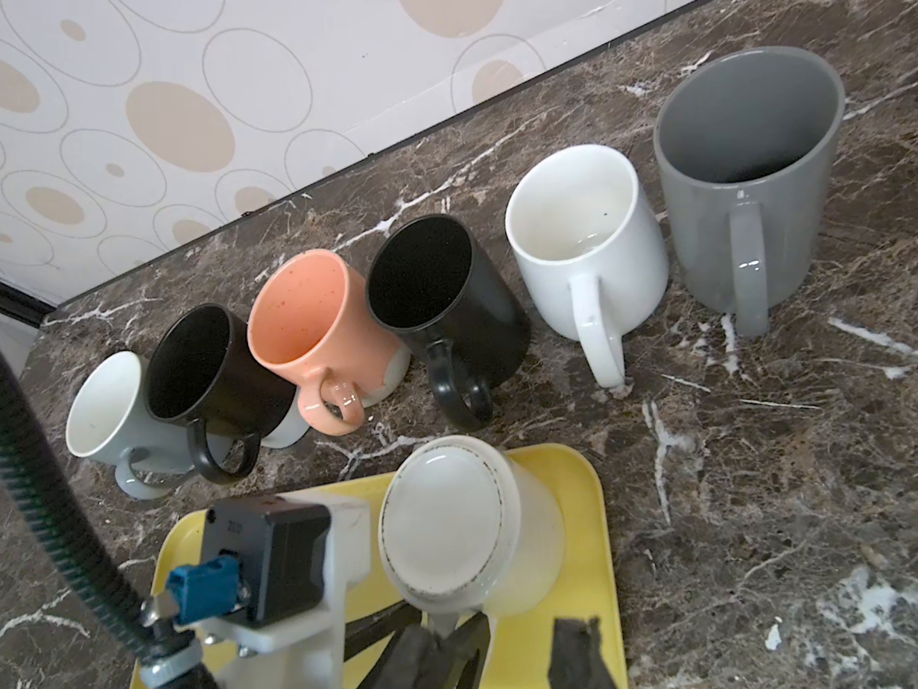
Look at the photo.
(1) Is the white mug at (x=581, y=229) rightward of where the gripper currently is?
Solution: Yes.
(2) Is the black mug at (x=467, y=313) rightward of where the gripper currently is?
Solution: No.
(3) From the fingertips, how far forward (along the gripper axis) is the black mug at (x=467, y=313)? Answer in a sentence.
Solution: In the pointing direction, the distance still to close between the jaws and the black mug at (x=467, y=313) is 0.218m.
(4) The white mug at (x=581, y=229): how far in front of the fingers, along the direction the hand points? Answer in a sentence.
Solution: In the pointing direction, the distance still to close between the jaws and the white mug at (x=581, y=229) is 0.297m.
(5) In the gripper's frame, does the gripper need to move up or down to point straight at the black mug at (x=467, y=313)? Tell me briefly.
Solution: You'd move down.
